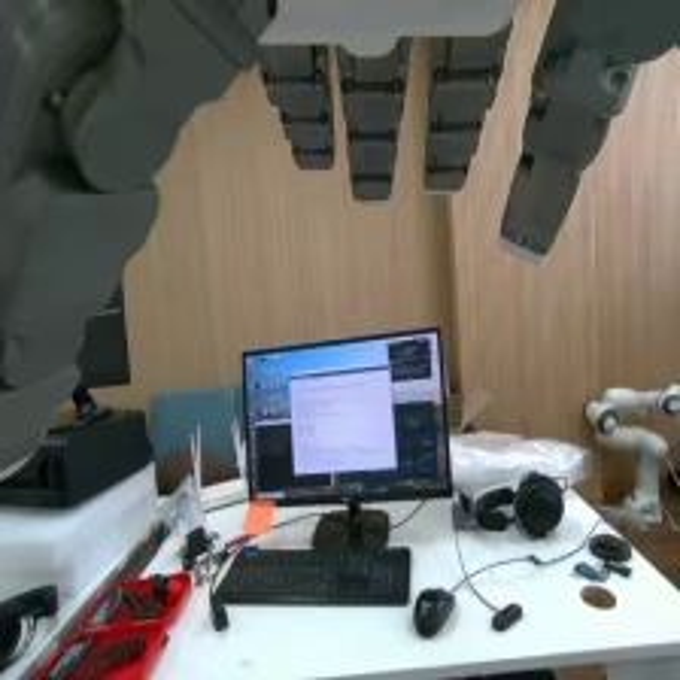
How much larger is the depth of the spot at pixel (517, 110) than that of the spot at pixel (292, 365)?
About 1.31 m
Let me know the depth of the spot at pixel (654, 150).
About 2.54 m
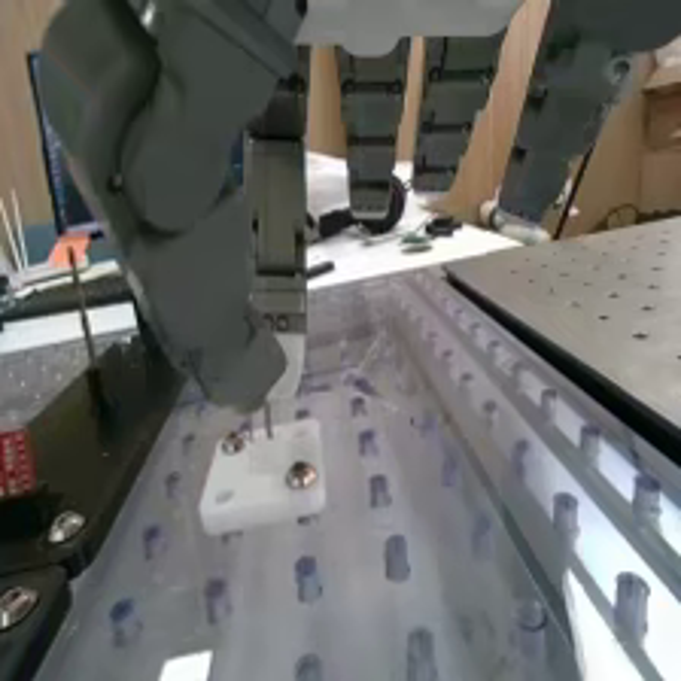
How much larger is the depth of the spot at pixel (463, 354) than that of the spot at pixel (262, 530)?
About 0.08 m
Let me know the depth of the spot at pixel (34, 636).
About 0.10 m
